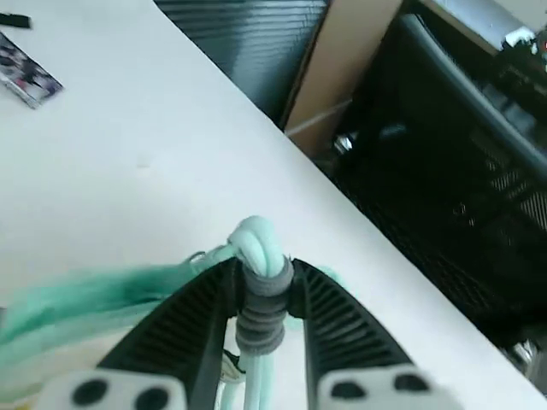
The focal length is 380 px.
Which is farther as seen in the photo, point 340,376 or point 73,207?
point 73,207

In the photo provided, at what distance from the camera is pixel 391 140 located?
584 millimetres

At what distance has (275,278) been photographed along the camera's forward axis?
0.12 m

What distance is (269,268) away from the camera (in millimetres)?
124

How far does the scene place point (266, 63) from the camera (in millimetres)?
1050

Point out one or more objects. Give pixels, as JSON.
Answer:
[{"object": "knotted pull cord", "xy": [255, 241]}]

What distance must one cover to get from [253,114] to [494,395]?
45.5 cm

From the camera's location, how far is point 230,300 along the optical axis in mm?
120

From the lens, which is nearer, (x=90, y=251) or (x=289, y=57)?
(x=90, y=251)

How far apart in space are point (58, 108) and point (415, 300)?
46.5cm

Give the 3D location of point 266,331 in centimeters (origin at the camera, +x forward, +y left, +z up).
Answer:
(13.5, 0.5, -4.4)

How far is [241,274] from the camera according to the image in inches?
5.10

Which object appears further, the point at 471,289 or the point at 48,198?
the point at 471,289

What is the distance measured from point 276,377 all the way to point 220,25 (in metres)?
0.77

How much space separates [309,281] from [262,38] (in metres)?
0.96

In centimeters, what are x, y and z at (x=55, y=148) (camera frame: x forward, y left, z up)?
(40.1, 23.5, 5.9)

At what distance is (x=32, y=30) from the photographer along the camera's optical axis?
0.49m

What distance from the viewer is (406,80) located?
492 millimetres
